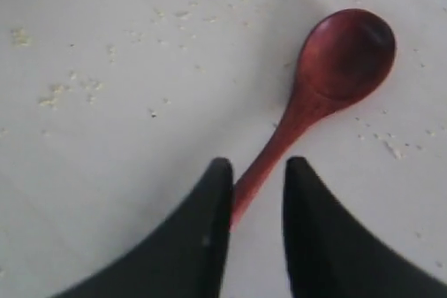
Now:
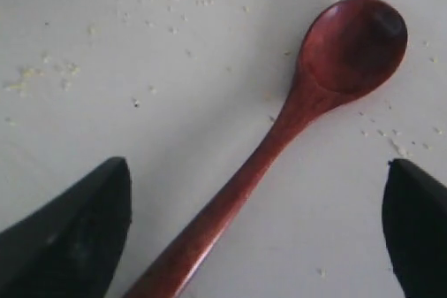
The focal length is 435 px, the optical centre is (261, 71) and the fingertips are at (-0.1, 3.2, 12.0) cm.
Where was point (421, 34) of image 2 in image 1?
[411, 41]
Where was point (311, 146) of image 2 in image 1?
[311, 149]
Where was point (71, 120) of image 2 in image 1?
[97, 131]
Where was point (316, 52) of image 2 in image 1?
[313, 63]
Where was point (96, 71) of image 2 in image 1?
[117, 86]
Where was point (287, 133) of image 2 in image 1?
[288, 138]
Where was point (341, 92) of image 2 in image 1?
[336, 99]
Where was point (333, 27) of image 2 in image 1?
[327, 40]
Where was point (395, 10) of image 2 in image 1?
[384, 21]
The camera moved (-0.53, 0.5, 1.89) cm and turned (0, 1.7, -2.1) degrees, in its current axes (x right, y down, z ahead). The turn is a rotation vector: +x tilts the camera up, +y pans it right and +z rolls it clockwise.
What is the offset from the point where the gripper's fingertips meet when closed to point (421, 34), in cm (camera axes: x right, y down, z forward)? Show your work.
Same point in image 1: (411, 41)
Lens distortion: small
Corrected for the turn = (411, 41) rotated by (0, -1.7, 2.1) degrees = (398, 47)
Parallax in x = 398 - 421 = -23 px
Pixels from centre = 398 - 261 = 137 px
Depth = (focal length × move right - pixels from centre × move ahead) / parallax = (435 × (-0.53) - 137 × 1.89) / (-23) = (-230.55 - 258.93) / (-23) = -489.48 / (-23) = 21.3 cm
Right of the camera = (x - centre x) × depth / focal length = (421 - 261) × 21.3 / 435 = 7.8 cm
Down from the camera = (y - centre y) × depth / focal length = (34 - 71) × 21.3 / 435 = -1.8 cm
From the fingertips = (right, down, depth) - fingertips = (7.8, -1.8, 21.3) - (-0.1, 3.2, 12.0) = (7.9, -5.0, 9.3) cm
Would the fingertips close on that exact spot? no
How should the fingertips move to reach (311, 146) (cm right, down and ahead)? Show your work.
Same point in image 1: (311, 149)
Lens distortion: small
Corrected for the turn = (311, 149) rotated by (0, -1.7, 2.1) degrees = (295, 150)
Parallax in x = 295 - 311 = -16 px
Pixels from centre = 295 - 261 = 34 px
Depth = (focal length × move right - pixels from centre × move ahead) / parallax = (435 × (-0.53) - 34 × 1.89) / (-16) = (-230.55 - 64.26) / (-16) = -294.81 / (-16) = 18.4 cm
Right of the camera = (x - centre x) × depth / focal length = (311 - 261) × 18.4 / 435 = 2.1 cm
Down from the camera = (y - centre y) × depth / focal length = (146 - 71) × 18.4 / 435 = 3.2 cm
From the fingertips = (right, down, depth) - fingertips = (2.1, 3.2, 18.4) - (-0.1, 3.2, 12.0) = (2.2, 0.0, 6.4) cm
Would the fingertips close on that exact spot? no
